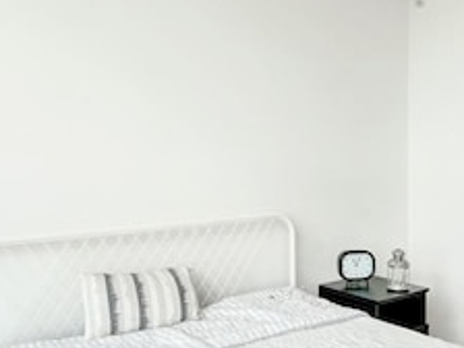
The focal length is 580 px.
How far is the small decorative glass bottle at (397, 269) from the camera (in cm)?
310.0
